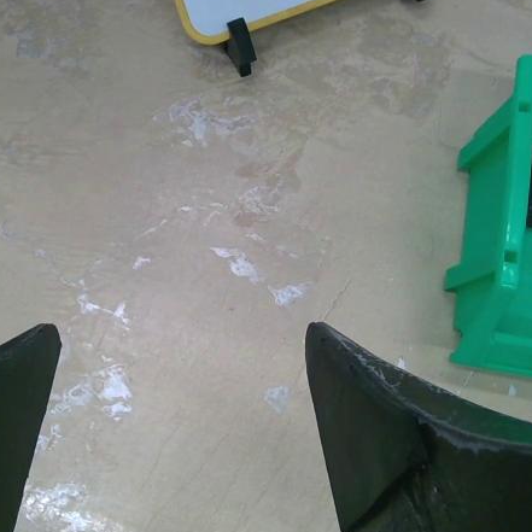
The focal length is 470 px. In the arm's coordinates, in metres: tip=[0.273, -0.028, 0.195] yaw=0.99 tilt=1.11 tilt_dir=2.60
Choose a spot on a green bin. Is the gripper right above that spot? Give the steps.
Green bin: at (508, 299)
Where the gripper would land: (214, 363)
Error right in the picture ~ 0.159 m
Error up in the picture ~ 0.027 m
Picture right, in the arm's axes = (cos(yaw), sin(yaw)) = (cos(0.99), sin(0.99)) = (0.549, 0.836)
Picture up, in the arm's axes = (-sin(yaw), cos(yaw)) = (-0.836, 0.549)
Move = error right * picture right + error up * picture up = 0.159 * (0.549, 0.836) + 0.027 * (-0.836, 0.549) = (0.065, 0.148) m
New position = tip + move = (0.273, -0.028) + (0.065, 0.148) = (0.338, 0.120) m
Length of the move = sqrt(0.065**2 + 0.148**2) = 0.162 m
Lined up (within 0.02 m)? 0.162 >= 0.02, so no
